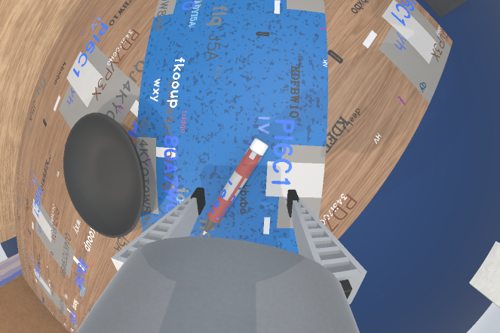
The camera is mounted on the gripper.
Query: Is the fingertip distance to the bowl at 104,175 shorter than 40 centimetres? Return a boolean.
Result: true
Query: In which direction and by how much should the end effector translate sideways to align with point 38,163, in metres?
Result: left 0.415 metres
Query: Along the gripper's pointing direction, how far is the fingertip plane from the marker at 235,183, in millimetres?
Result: 42 millimetres
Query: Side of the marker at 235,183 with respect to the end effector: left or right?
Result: left
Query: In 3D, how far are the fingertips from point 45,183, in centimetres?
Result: 39.9 centimetres
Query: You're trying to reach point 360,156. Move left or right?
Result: right
